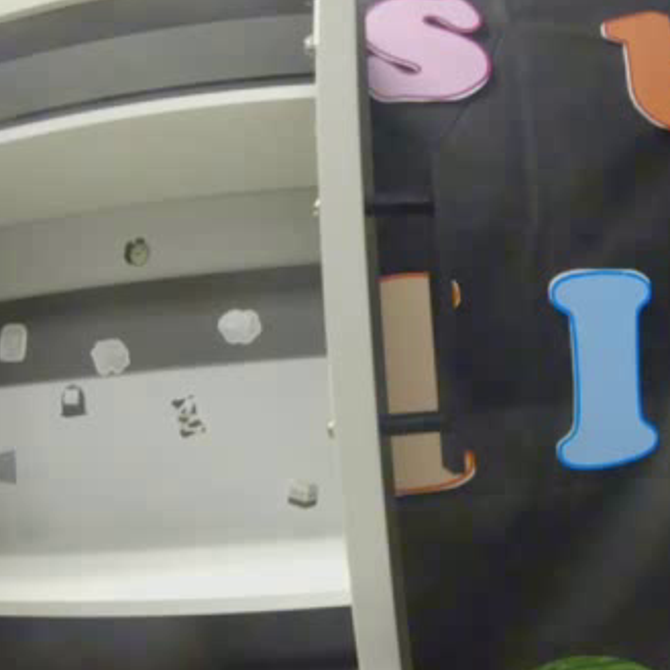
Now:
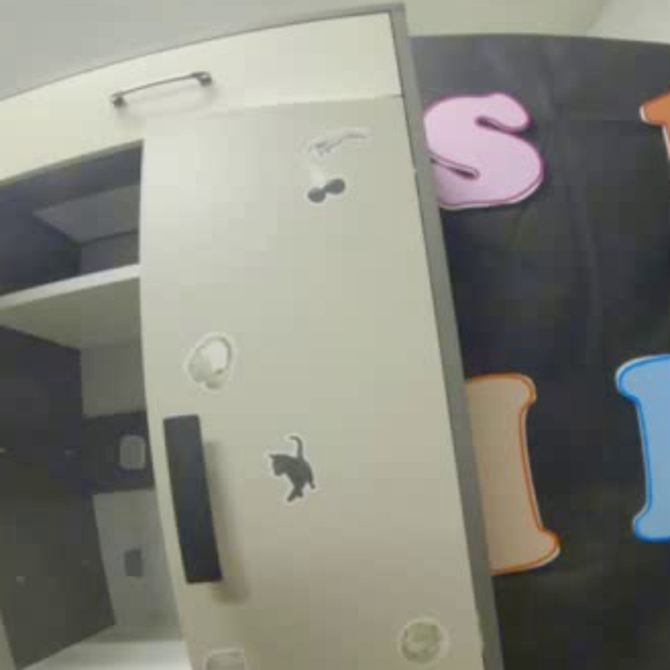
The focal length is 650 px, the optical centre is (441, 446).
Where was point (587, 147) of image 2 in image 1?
[539, 55]
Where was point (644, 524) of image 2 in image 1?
[568, 450]
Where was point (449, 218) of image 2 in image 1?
[380, 110]
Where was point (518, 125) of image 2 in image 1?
[468, 26]
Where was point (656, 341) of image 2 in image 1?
[595, 255]
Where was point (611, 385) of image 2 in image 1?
[543, 296]
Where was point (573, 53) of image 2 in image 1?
out of view
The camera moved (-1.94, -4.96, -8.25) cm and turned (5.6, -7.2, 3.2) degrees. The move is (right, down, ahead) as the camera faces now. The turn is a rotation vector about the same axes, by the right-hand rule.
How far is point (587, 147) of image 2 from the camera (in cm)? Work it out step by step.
In image 1: (539, 55)
Lens distortion: too large to triangulate
Estimated depth ≈ 92.6 cm
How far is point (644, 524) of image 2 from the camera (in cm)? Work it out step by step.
In image 1: (568, 450)
Lens distortion: too large to triangulate
Estimated depth ≈ 92.6 cm
